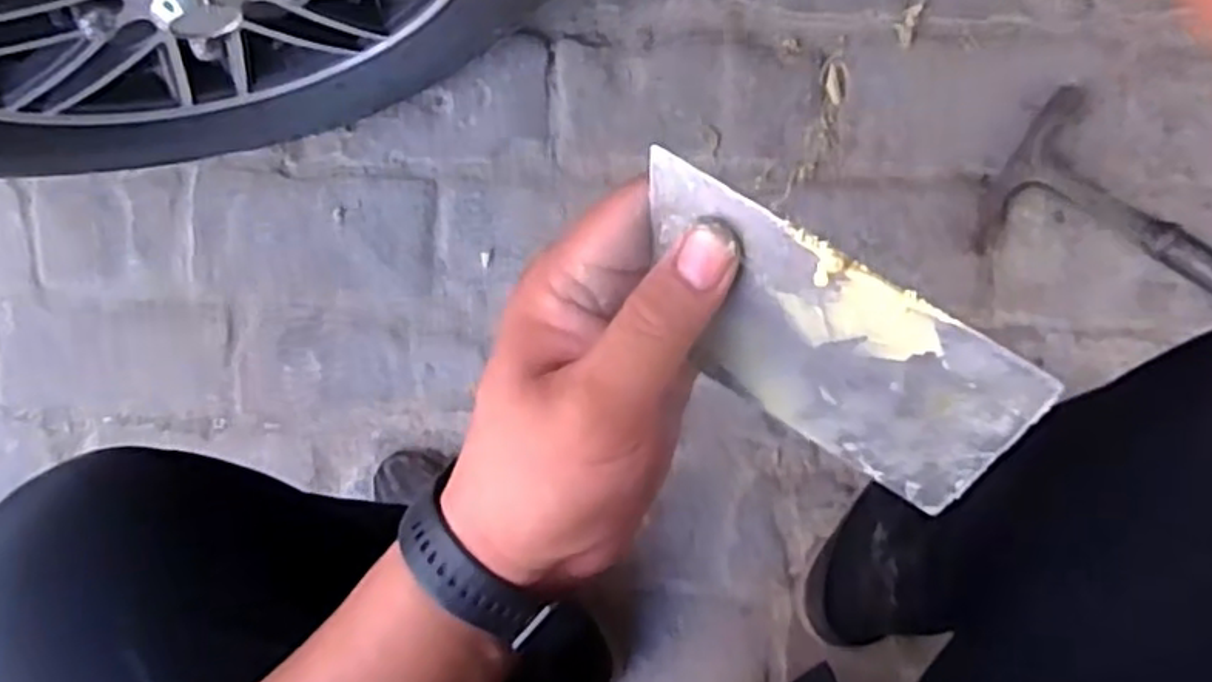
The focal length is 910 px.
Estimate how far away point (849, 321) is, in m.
0.279
